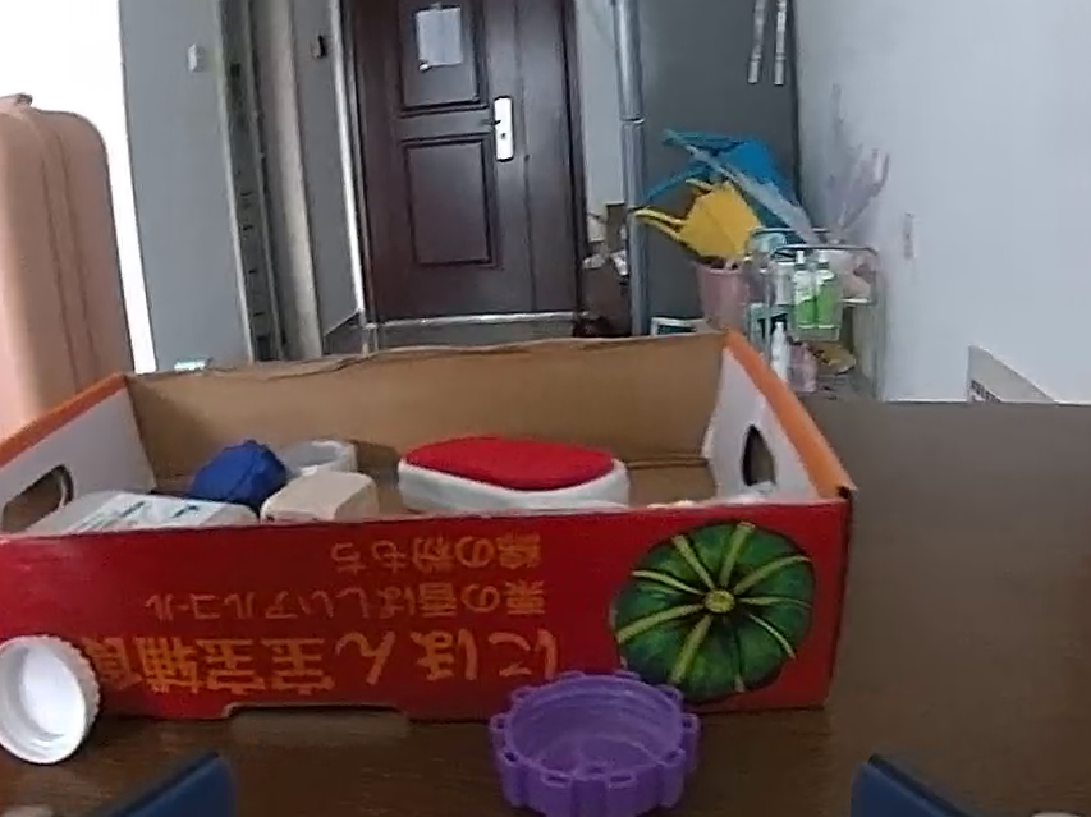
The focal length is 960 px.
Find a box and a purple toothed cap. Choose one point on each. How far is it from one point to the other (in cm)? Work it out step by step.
Box: at (363, 624), depth ≈ 27.9 cm
Purple toothed cap: at (594, 752), depth ≈ 24.9 cm
Difference across the image ≈ 7.4 cm
Depth difference = 27.9 - 24.9 = 3.0 cm
Straight-line distance = √(difference across the image² + depth difference²) = √(7.4² + 3.0²) = 8.0 cm
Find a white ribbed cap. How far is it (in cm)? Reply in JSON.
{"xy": [37, 701], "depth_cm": 28.0}
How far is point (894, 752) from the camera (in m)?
0.266
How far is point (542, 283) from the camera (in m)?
4.804
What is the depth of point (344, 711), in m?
0.302
